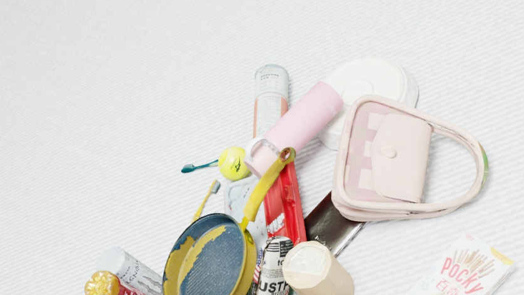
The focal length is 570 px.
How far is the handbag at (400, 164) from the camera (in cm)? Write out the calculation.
Edge pixels: (335, 158), (487, 158)
Physical size across the line of sight ≈ 24.1 cm
Apparent size = 487 - 335 = 152 px
Depth = focal length × physical size / apparent size = 570 × 24.1 / 152 = 90.4 cm
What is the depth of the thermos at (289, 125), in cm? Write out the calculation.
Edge pixels: (249, 169), (337, 91)
Physical size across the line of sight ≈ 20.5 cm
Apparent size = √((337 - 249)² + (169 - 91)²) = 118 px
Depth = focal length × physical size / apparent size = 570 × 20.5 / 118 = 99.0 cm
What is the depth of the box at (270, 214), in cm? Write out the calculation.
Edge pixels: (244, 178), (260, 251)
Physical size across the line of sight ≈ 13.3 cm
Apparent size = √((260 - 244)² + (251 - 178)²) = 75 px
Depth = focal length × physical size / apparent size = 570 × 13.3 / 75 = 101.1 cm
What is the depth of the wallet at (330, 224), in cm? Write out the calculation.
Edge pixels: (330, 192), (336, 256)
Physical size across the line of sight ≈ 10.9 cm
Apparent size = √((336 - 330)² + (256 - 192)²) = 64 px
Depth = focal length × physical size / apparent size = 570 × 10.9 / 64 = 97.1 cm
